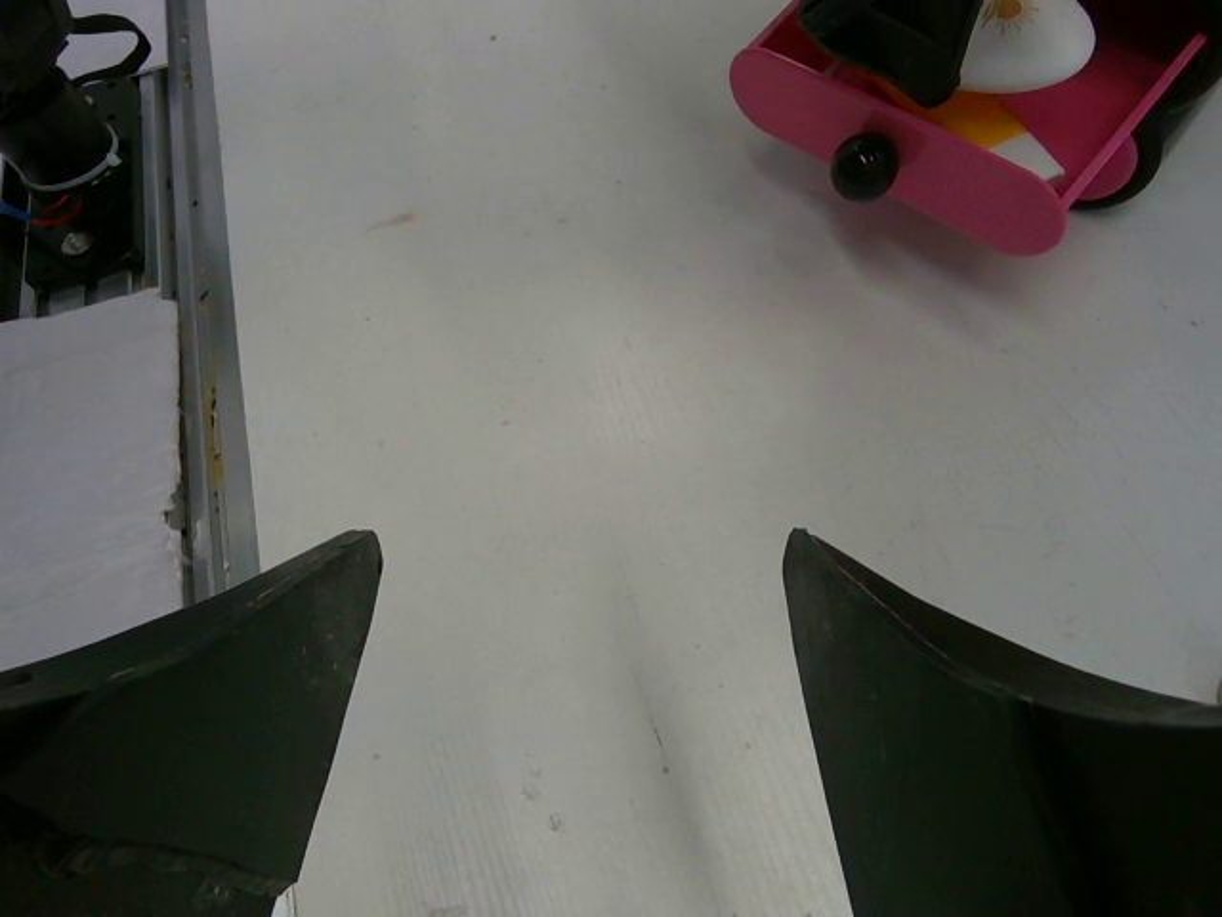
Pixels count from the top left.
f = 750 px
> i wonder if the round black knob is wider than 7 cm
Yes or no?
No
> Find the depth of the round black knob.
33.7 cm
